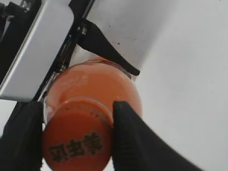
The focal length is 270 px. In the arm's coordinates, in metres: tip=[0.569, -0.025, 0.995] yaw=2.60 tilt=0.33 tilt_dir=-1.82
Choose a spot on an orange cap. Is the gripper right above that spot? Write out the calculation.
Orange cap: pixel (77, 147)
Going straight down, the gripper lands at: (79, 122)
Offset right in the image ≈ 0.001 m
Offset up in the image ≈ -0.005 m
Image right, in the arm's axes = (cos(yaw), sin(yaw)) = (cos(2.60), sin(2.60)) = (-0.857, 0.516)
Image up, in the arm's axes = (-sin(yaw), cos(yaw)) = (-0.516, -0.857)
Move = offset right × image right + offset up × image up = 0.001 × (-0.857, 0.516) + (-0.005) × (-0.516, -0.857) = (0.002, 0.005) m
New position = tip + move = (0.569, -0.025) + (0.002, 0.005) = (0.571, -0.020) m
Length of the move = √(0.002² + 0.005²) = 0.005 m
Lined up (within 0.02 m)? 0.005 < 0.02, so yes
